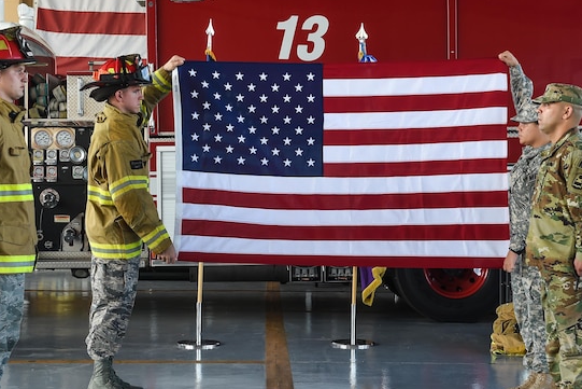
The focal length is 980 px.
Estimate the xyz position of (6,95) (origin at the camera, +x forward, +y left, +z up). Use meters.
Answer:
(5.21, 1.49, 0.52)

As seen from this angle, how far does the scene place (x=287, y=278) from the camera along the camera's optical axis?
9.30 meters

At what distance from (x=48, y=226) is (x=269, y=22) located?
2.72m

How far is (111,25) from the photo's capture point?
13.4 metres

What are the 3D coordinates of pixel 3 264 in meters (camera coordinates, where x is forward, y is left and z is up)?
(4.94, 1.43, -0.35)

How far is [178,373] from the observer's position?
6.80 m

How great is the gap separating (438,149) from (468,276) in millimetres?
2159

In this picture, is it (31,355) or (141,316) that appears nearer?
(31,355)

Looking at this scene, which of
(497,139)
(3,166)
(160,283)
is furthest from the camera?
(160,283)

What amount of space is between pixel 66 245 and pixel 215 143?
230cm

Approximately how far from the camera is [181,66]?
290 inches

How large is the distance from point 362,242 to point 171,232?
6.00 feet

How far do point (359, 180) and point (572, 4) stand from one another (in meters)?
2.84

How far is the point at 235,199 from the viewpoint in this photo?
7.38m

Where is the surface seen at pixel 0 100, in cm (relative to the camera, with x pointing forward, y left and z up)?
(512, 150, 48)

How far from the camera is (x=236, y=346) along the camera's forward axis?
787 centimetres

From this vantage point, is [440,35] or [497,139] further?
[440,35]

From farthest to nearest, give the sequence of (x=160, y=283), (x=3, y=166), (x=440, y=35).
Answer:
(x=160, y=283)
(x=440, y=35)
(x=3, y=166)

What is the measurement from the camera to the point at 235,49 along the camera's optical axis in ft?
28.8

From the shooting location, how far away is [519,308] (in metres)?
6.47

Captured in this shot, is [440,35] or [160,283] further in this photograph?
[160,283]

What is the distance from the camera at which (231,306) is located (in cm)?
1043

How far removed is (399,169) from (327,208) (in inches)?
24.3
